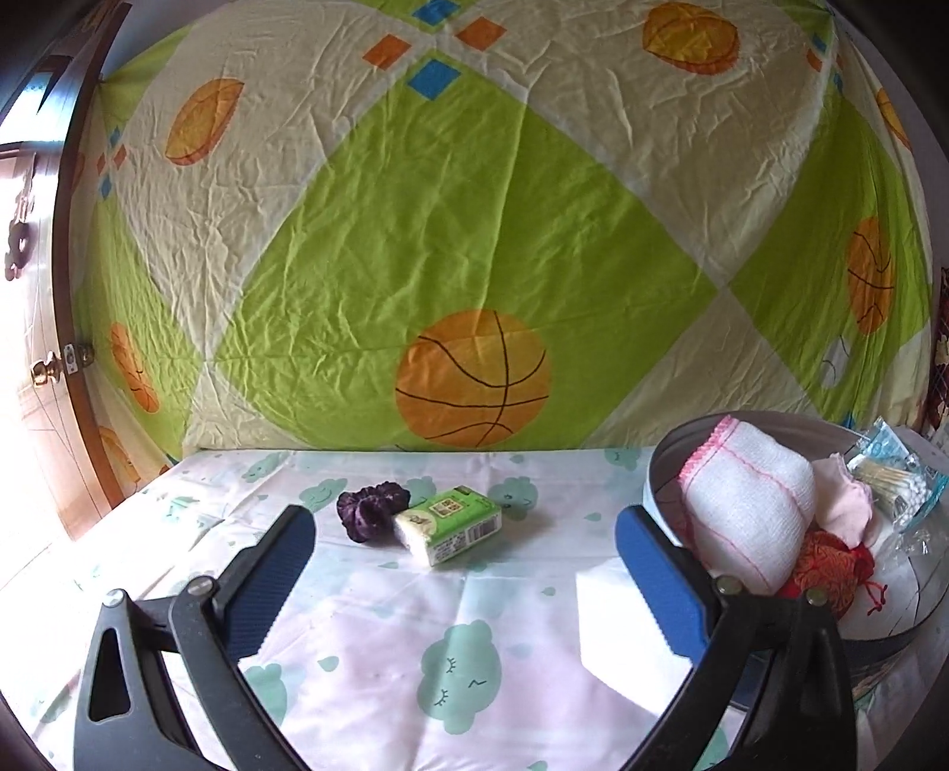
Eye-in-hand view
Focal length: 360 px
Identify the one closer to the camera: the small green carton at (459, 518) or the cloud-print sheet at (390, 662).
the cloud-print sheet
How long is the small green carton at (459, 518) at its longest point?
3in
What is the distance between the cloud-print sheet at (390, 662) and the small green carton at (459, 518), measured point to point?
4in
